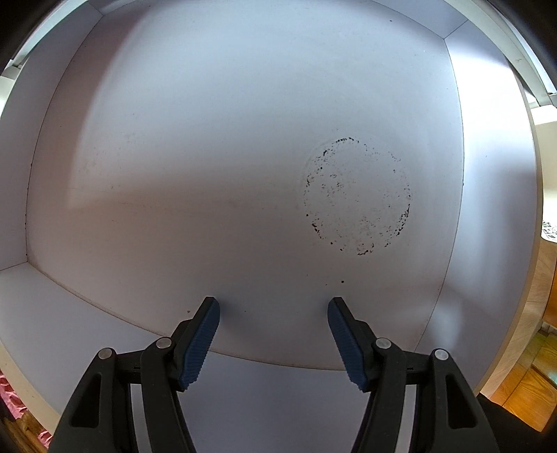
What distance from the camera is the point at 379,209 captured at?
11.7 centimetres

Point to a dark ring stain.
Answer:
(358, 194)

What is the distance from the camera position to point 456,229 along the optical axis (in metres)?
0.116

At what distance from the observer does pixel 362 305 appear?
0.128 metres

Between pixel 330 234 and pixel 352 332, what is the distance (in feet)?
0.189

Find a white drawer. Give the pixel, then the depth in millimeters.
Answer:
(208,156), 113 millimeters

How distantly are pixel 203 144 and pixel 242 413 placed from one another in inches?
6.23

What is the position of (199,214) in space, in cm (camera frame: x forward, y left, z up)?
(12.1, 4.4, 1.6)

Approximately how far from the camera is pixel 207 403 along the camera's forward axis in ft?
0.314

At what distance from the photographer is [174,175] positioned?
0.380 feet

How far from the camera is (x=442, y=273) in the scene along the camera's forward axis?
12.3 cm

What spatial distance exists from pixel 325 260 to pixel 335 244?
1.1cm

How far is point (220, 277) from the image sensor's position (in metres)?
0.127

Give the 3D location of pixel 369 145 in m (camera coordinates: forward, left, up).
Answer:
(0.110, -0.056, 0.057)

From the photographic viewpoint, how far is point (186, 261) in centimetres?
12.6

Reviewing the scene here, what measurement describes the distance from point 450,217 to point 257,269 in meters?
0.141
